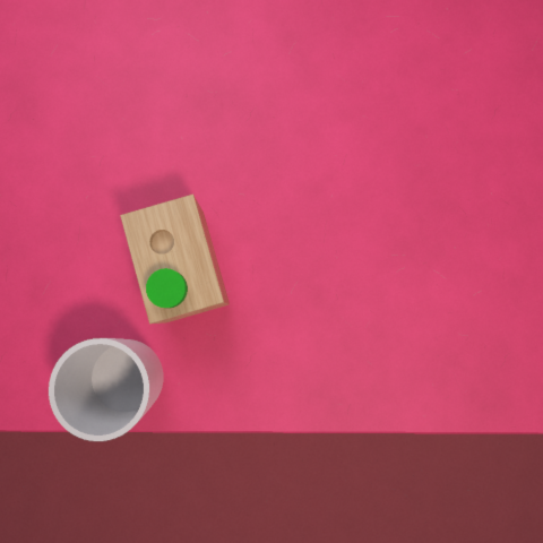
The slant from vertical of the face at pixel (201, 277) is 90 deg.
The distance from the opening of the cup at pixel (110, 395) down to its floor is 8 cm.
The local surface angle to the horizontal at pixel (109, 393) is 0 deg.
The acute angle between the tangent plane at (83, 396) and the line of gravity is 3 deg.
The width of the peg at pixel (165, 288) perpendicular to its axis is 3 cm.
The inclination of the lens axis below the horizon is 85 deg.
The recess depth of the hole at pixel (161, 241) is 1 cm.
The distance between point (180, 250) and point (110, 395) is 17 cm.
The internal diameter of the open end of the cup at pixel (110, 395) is 7 cm.
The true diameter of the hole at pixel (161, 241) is 2 cm.
